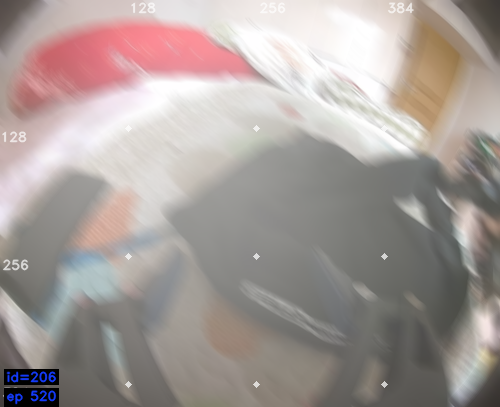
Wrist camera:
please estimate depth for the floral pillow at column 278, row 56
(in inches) 18.3
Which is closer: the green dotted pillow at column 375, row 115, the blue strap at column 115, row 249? blue strap
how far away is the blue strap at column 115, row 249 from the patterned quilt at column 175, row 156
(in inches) 5.2
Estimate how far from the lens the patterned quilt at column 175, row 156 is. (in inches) 8.3
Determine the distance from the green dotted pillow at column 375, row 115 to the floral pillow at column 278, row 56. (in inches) 14.6
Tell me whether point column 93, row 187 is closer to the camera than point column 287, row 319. No.
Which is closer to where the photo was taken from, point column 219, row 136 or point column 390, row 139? point column 219, row 136
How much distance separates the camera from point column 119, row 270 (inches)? 4.3
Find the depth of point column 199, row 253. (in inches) 4.6
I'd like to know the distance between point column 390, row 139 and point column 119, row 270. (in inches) 27.5
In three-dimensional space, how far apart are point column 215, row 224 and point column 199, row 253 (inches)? 0.8
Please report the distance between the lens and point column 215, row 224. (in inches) 5.0
